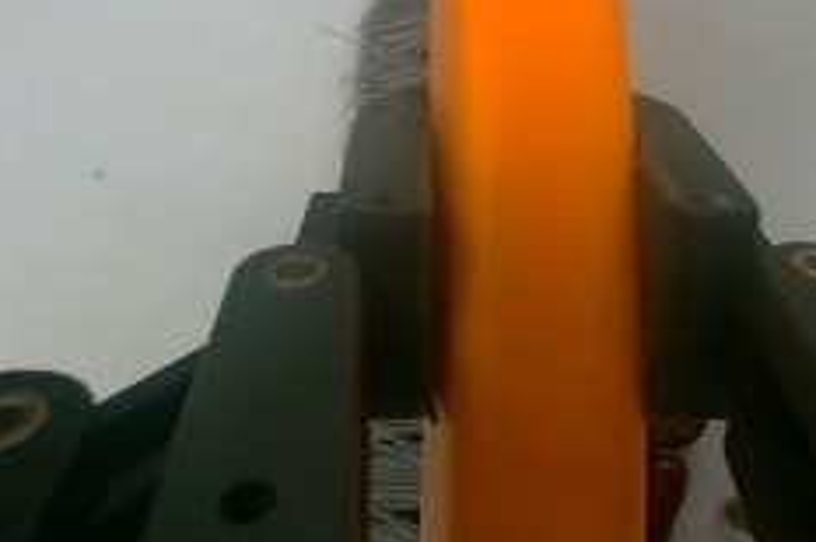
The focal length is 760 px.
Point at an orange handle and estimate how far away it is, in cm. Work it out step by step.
Position in the image: (534, 477)
Edges: (436, 160), (632, 160)
Apparent span = 632 - 436 = 196 px
Actual span ≈ 2.1 cm
Depth = focal length * actual span / apparent span = 760 * 2.1 / 196 = 8.1 cm
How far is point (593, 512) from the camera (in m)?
0.076
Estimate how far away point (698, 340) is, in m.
0.078
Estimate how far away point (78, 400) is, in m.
0.061
